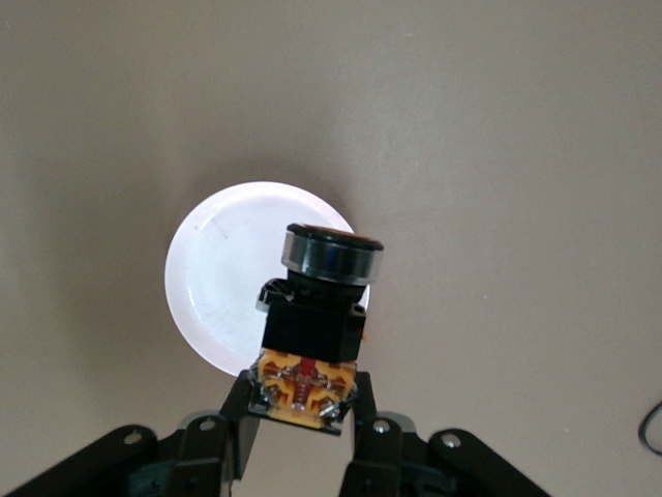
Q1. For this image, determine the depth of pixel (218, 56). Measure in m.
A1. 0.337 m

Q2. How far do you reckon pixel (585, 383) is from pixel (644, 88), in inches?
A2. 10.4 in

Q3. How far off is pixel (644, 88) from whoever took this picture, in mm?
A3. 329 mm

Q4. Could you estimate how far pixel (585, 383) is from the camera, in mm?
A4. 374 mm

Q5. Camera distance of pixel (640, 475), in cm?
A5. 38.8 cm

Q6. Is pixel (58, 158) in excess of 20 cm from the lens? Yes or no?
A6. Yes

